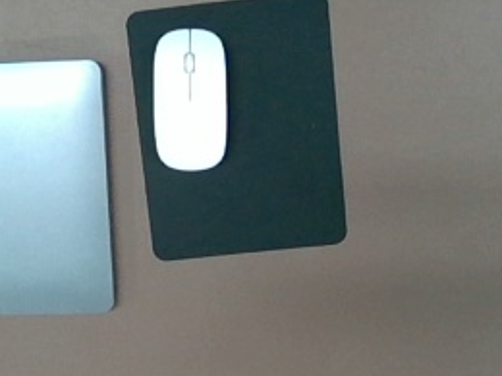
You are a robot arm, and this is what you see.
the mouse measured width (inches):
2.3
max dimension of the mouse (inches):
4.5
